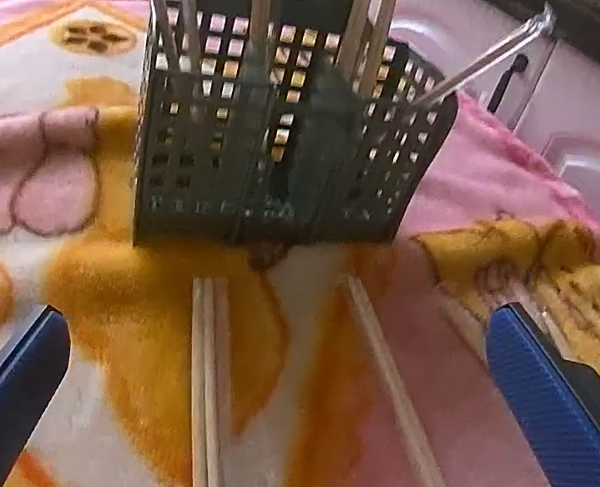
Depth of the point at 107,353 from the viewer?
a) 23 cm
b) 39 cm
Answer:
a)
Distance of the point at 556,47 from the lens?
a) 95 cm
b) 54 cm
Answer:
b)
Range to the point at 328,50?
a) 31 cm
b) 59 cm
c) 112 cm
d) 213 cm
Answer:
a)
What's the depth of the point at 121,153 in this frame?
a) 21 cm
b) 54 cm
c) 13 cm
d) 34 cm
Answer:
d)
